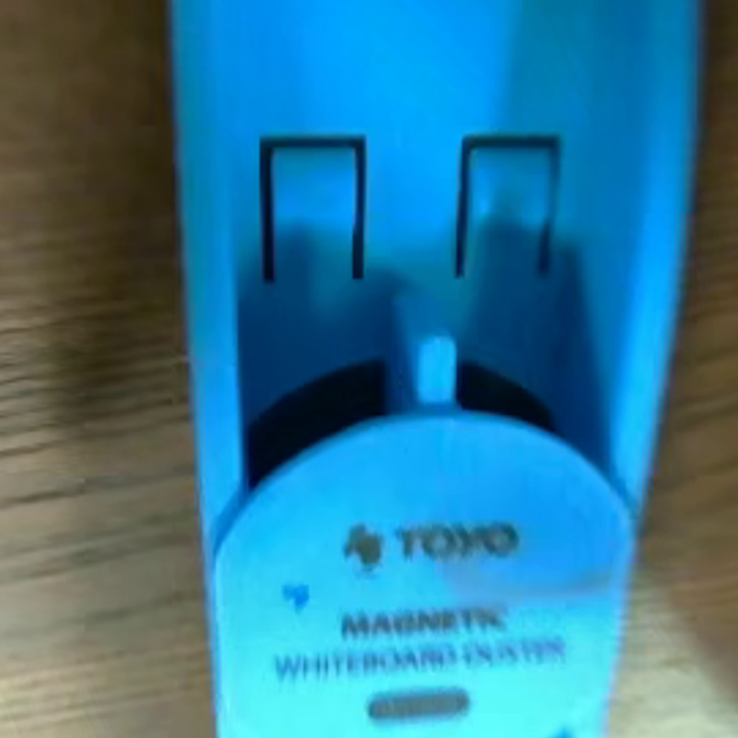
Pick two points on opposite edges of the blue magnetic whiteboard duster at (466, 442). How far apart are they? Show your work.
Actual size: about 5.1 cm
Opposite edges: (198, 442), (651, 442)
Size in pixels = 651 - 198 = 453 px
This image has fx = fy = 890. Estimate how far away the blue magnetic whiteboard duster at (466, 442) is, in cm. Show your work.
Depth = focal length * actual size / size in pixels = 890 * 5.1 / 453 = 10.0 cm
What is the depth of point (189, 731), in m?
0.142
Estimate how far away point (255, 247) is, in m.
0.103
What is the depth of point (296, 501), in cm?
9.6
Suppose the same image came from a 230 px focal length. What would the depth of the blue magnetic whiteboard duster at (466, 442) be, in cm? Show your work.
Depth = focal length * actual size / size in pixels = 230 * 5.1 / 453 = 2.6 cm
